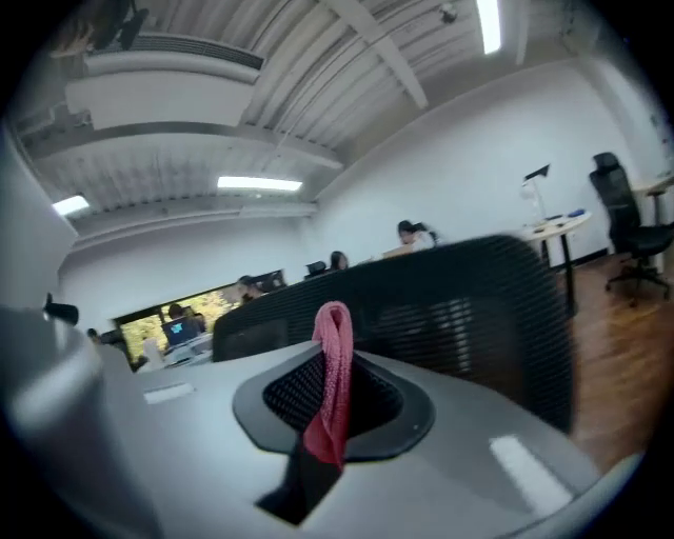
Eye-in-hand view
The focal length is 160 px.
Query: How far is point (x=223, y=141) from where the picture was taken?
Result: 1.201 m.
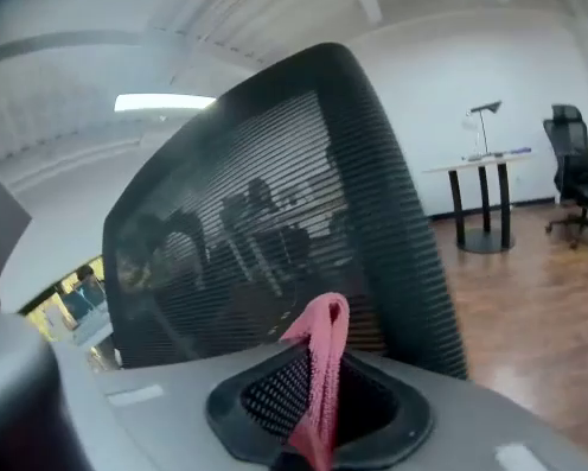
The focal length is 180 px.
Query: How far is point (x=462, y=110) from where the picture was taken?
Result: 1.235 m.
